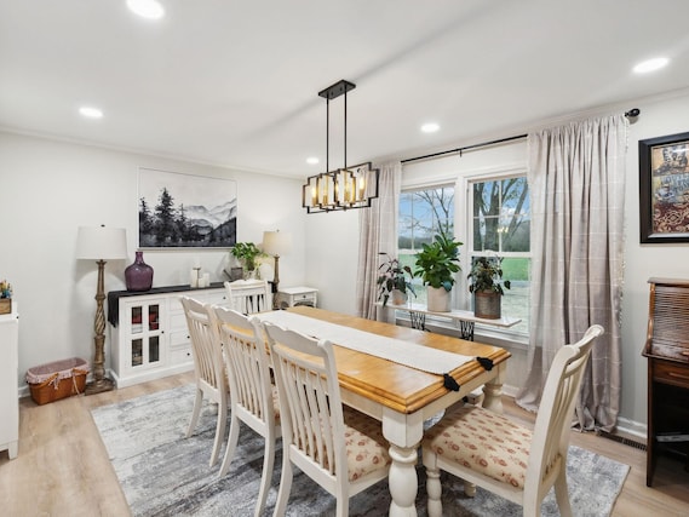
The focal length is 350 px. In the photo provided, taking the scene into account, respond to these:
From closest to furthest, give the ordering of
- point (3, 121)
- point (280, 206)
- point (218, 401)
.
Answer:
point (218, 401), point (3, 121), point (280, 206)

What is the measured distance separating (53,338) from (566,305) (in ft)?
14.8

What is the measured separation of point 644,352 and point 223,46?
2886 millimetres

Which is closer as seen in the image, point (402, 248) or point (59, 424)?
point (59, 424)

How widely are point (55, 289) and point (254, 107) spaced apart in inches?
102

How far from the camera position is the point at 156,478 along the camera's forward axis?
6.67 ft

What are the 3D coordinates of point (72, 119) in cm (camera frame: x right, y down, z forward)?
(-222, -113, 278)

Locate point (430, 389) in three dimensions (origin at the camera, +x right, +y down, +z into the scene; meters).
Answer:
(0.37, 0.57, 1.57)

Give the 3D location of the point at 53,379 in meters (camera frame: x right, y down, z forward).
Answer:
(-2.52, 1.05, 2.95)

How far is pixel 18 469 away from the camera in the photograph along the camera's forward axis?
2.09 m

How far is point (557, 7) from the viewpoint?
1.58 meters

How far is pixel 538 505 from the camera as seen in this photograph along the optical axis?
1391mm

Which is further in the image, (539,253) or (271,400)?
(539,253)

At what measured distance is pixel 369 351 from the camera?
209cm

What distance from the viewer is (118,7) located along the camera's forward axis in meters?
1.51

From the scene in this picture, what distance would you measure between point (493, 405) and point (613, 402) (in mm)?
1179

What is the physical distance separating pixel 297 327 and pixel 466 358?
1.20 m

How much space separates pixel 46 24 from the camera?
1612 mm

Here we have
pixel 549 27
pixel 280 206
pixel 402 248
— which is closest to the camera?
pixel 549 27

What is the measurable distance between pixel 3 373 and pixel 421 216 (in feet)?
12.3

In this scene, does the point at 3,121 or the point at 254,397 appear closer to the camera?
the point at 254,397

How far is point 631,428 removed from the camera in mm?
2647

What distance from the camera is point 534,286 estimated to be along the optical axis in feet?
9.85
